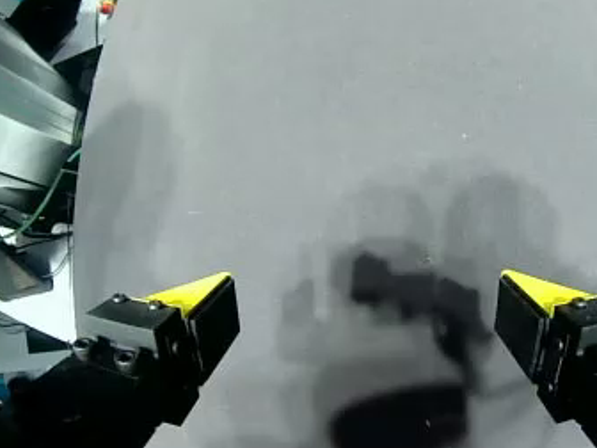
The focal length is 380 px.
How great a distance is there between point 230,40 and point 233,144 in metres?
0.097

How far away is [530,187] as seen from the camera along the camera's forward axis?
0.683 feet

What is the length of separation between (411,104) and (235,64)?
0.488ft

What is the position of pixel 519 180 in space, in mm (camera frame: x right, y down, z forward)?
(141, -23, 211)

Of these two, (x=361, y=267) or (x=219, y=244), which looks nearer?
(x=361, y=267)

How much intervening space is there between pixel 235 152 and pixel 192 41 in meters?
0.124

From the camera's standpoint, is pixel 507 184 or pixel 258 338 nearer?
pixel 507 184

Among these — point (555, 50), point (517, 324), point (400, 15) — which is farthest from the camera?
point (400, 15)

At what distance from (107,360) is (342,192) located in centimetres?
19.7

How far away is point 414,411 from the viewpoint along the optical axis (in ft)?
0.727

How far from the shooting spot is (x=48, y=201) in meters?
0.597

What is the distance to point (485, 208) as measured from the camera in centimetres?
21.8

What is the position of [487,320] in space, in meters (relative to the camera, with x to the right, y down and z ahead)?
(0.115, 0.066, 0.212)

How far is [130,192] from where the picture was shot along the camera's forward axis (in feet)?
1.021

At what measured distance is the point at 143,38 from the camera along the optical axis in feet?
1.090

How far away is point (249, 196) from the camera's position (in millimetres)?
272

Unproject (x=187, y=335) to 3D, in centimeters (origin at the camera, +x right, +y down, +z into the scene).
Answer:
(-2.9, 3.0, 9.3)

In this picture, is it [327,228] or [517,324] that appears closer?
[517,324]

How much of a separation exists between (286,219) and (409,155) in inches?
3.70

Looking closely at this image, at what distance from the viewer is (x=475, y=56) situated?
225 mm

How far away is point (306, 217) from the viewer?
10.08 inches

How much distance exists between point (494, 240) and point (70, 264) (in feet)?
2.297

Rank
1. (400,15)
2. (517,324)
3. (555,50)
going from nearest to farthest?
(517,324), (555,50), (400,15)
